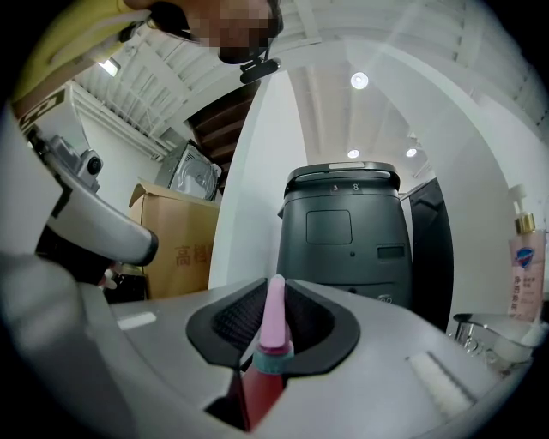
Is the spot at pixel 314,259 in front of the spot at pixel 296,200, as seen from the camera? yep
Which lies at the greater depth: the dark grey machine or the spot at pixel 258,219? the spot at pixel 258,219
